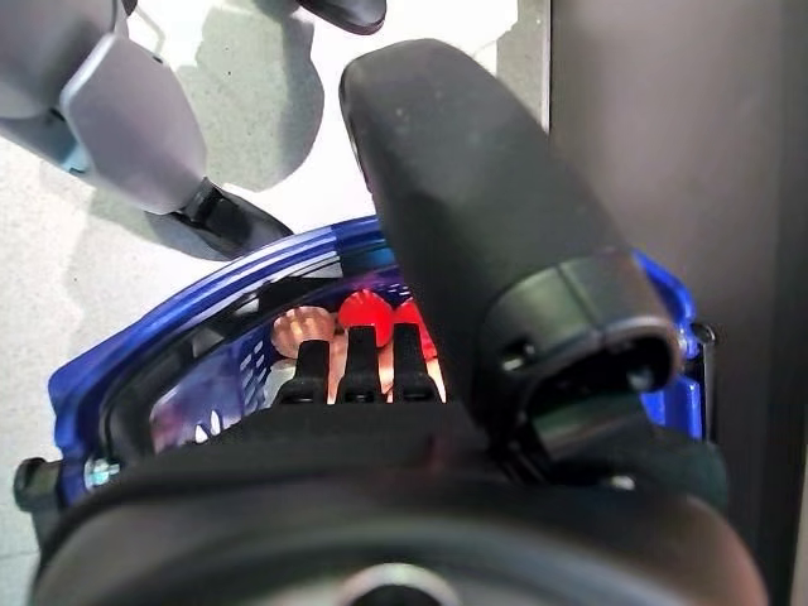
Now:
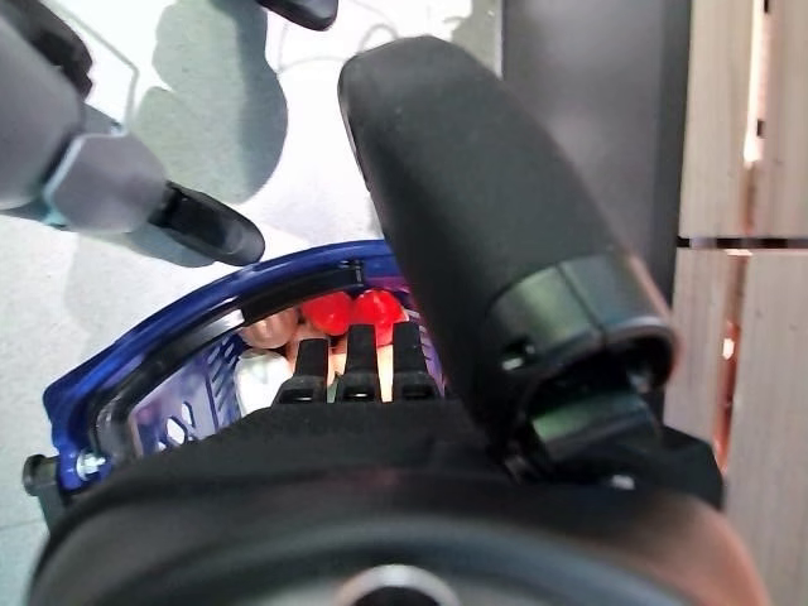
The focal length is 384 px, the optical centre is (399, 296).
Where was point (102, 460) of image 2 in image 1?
[116, 468]
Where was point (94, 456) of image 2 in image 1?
[105, 463]
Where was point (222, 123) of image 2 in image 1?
[264, 126]
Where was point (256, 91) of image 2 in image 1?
[299, 95]
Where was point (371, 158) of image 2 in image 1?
on the gripper
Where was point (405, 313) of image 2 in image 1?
hidden
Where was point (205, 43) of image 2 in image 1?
[250, 46]
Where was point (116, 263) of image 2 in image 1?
[148, 267]
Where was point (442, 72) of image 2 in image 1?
on the gripper
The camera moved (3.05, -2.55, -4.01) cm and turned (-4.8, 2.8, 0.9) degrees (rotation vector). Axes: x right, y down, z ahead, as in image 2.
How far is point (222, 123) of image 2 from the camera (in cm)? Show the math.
Match in image 1: (264, 126)
Lens distortion: small
Without the rotation = (264, 126) rotated by (4.8, -2.8, -0.9) degrees = (233, 85)
Parallax in y = 85 - 123 = -38 px
Pixels from centre = 85 - 296 = -211 px
Depth = (focal length * move down - pixels from centre * move ahead) / parallax = (384 * (-2.55) - (-211) * (-4.01)) / (-38) = (-979.2 - 846.11) / (-38) = -1825.31 / (-38) = 48.0 cm
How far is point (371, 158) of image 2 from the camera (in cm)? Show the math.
Match in image 1: it moves with the camera, so can't triangulate
Depth by eye ≈ 8.0 cm
